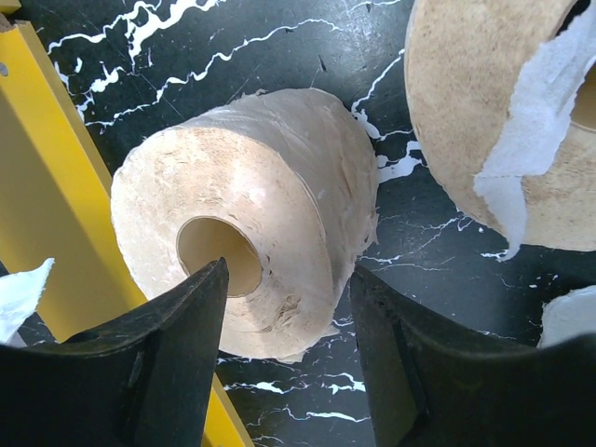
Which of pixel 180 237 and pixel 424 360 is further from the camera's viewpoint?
pixel 180 237

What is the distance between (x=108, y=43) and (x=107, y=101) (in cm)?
4.1

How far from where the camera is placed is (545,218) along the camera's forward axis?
0.347 ft

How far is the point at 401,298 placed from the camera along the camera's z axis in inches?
4.09

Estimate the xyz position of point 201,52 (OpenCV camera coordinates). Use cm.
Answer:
(-5.6, -10.8, 22.6)

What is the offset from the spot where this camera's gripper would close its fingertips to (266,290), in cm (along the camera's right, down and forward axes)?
(-0.9, 0.8, 0.5)

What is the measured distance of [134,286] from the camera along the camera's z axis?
33.8 centimetres

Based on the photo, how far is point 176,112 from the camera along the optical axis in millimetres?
251

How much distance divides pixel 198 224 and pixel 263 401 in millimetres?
278

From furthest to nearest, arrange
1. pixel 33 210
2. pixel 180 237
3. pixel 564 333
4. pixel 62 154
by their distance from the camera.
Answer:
pixel 33 210 > pixel 62 154 > pixel 564 333 > pixel 180 237

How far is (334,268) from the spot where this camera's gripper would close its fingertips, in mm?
20

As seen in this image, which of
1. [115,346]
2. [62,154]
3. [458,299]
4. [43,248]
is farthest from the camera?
[43,248]

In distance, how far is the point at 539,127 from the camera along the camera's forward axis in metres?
0.091

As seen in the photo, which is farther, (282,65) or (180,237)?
(282,65)

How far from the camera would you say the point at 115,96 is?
0.261 m

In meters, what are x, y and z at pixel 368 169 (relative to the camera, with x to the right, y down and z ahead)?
(0.042, -0.030, 0.198)

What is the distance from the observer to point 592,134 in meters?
0.093

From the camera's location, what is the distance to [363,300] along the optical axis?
0.121 metres

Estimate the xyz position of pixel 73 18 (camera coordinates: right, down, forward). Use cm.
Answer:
(-14.7, -14.0, 24.4)

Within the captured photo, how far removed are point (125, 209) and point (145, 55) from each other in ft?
0.437

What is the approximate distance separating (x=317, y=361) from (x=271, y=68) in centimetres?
23.7

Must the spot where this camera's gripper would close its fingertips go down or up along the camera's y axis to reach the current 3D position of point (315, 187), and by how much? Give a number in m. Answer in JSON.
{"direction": "up", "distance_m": 0.033}

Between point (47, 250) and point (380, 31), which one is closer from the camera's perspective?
point (380, 31)

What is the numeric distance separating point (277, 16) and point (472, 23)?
141 millimetres

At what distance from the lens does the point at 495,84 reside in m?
0.094

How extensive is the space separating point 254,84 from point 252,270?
0.410 ft

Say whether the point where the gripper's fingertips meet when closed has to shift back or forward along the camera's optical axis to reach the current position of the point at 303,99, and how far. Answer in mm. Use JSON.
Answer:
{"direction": "forward", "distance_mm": 32}
